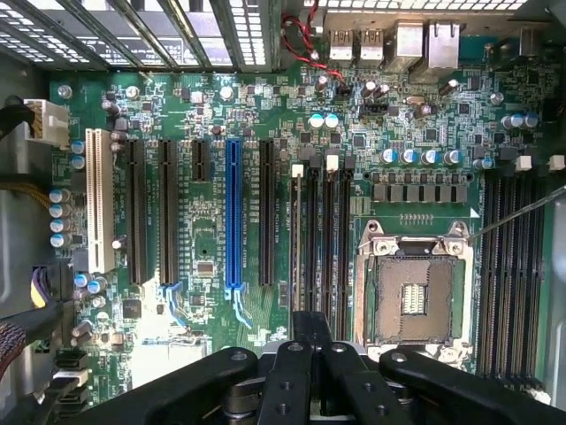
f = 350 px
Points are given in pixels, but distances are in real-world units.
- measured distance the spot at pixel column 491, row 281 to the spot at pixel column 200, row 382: 20.6 centimeters.
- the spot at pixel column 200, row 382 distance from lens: 8.7 centimeters.
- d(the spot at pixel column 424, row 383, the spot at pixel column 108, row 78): 23.1 centimeters.
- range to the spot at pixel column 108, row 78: 21.5 centimeters.
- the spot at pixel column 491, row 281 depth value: 22.2 centimeters.
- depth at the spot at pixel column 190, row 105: 21.7 centimeters.
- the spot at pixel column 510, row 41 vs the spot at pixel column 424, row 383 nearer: The spot at pixel column 424, row 383.
